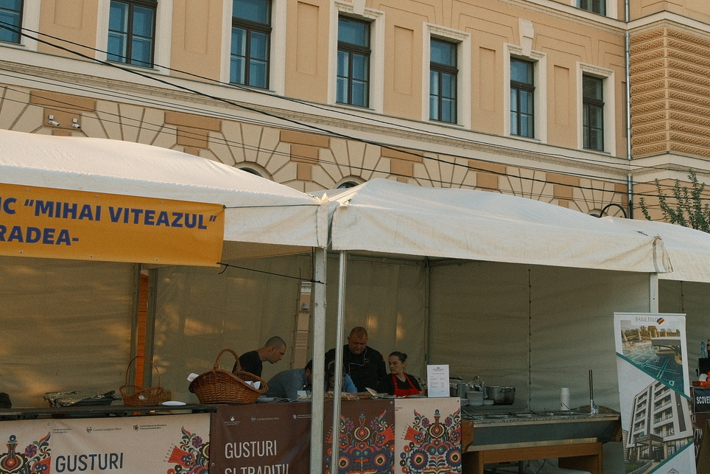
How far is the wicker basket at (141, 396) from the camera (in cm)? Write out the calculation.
Endpoints: (119, 393), (169, 393)
Physical size ~ 43.3 cm
Size in pixels = 169 - 119 = 50 px
Focal length ~ 1030 px
Distance = focal length * physical size / size in pixels = 1030 * 43.3 / 50 = 892.0 cm
